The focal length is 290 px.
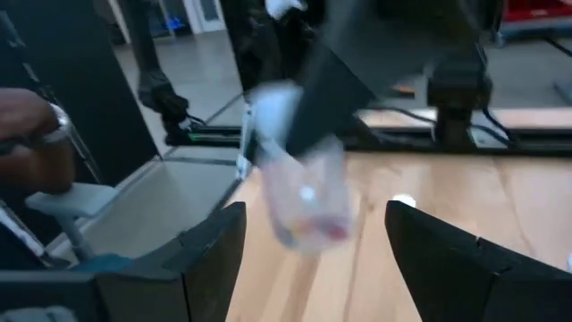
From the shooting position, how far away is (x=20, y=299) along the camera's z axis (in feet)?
0.116

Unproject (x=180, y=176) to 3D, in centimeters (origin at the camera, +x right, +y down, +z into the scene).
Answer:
(-81.0, 10.7, 218.0)

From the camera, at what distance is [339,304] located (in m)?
0.315

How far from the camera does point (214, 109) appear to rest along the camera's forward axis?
3.085 m

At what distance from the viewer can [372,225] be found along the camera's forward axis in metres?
0.401

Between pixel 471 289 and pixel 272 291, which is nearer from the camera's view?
pixel 471 289

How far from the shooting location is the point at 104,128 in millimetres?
1963

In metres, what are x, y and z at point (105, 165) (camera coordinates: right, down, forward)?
(-1.268, 0.024, 1.996)

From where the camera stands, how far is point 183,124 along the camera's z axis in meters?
0.696

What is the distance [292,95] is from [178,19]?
21.524 ft

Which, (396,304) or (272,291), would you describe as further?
(272,291)

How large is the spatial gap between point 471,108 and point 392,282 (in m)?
0.313

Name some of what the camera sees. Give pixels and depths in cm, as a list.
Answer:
- blurred bottle (302, 199): 11.2 cm

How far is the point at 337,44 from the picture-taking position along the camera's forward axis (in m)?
0.094

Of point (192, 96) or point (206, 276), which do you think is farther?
point (192, 96)

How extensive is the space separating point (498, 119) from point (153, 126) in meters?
2.859

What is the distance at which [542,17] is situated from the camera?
324.4 centimetres

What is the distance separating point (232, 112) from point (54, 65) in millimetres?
1566
